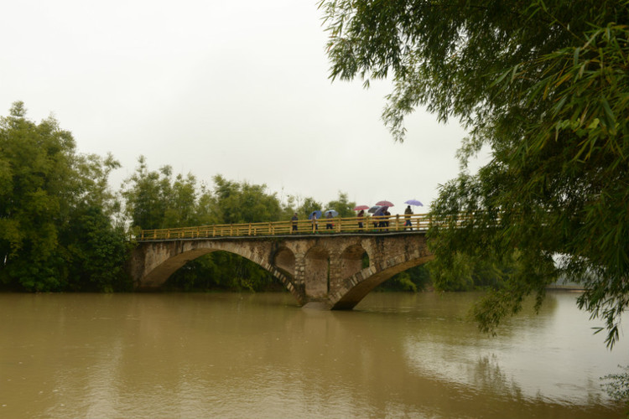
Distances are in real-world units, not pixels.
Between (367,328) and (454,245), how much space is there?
32.0 feet

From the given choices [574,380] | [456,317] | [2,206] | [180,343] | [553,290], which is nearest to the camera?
[574,380]

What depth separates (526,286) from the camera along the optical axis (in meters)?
8.75

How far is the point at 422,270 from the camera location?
49438 millimetres

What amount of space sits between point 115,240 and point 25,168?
27.4 feet

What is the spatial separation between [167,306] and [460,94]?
21.6m

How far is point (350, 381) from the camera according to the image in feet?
29.5

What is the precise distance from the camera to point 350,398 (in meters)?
7.84

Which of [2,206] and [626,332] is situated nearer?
[626,332]

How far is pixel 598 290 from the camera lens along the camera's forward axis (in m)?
5.80

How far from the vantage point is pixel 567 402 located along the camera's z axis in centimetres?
784

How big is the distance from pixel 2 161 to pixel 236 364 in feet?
76.8

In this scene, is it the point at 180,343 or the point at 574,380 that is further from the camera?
the point at 180,343

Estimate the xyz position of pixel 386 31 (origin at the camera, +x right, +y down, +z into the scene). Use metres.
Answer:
(1.11, -2.75, 6.79)

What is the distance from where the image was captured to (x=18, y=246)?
2600 centimetres

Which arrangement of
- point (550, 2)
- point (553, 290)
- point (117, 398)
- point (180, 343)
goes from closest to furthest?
point (550, 2)
point (117, 398)
point (180, 343)
point (553, 290)

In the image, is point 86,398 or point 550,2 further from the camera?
point 86,398

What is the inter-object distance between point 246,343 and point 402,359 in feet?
15.4

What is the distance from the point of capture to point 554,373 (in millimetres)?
10047

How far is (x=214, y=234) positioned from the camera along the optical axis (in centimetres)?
3056

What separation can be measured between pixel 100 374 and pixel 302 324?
9.90 metres

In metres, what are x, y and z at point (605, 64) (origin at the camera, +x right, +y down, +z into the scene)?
(2.53, -1.26, 3.82)

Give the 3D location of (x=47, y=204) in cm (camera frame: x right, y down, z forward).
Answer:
(-1674, -29, 2755)
